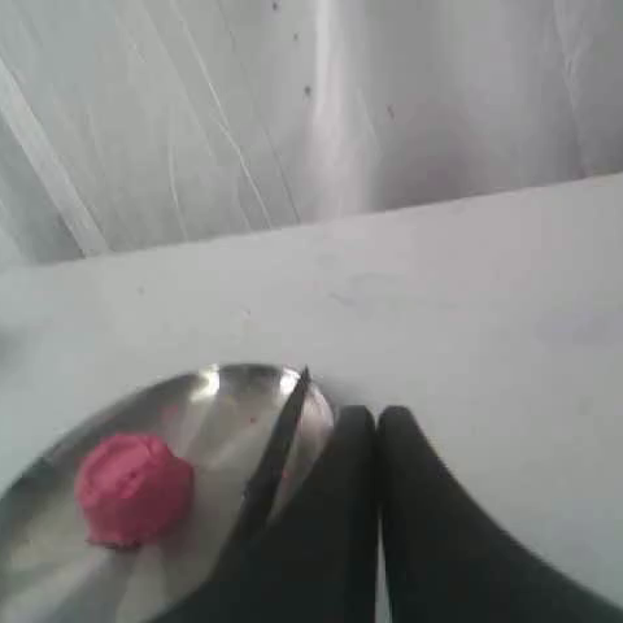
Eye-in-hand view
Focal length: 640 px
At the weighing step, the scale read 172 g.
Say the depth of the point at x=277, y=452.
0.460 m.
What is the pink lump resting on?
The pink lump is resting on the shiny metal dish.
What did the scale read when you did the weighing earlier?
It read 172 g.
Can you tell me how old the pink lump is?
I can't tell how old it is just by looking at it.
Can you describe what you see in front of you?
I see a white surface with a shiny, rounded metal dish on it, and a bright pink lump sits in the dish. Dark, pointed shapes reach in from the bottom edge, probably including my gripper's fingers. Behind the surface hangs a pale, wrinkled sheet with a few small dark spots.
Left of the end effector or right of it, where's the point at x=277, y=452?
Left.
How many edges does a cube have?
A cube has 12 edges.
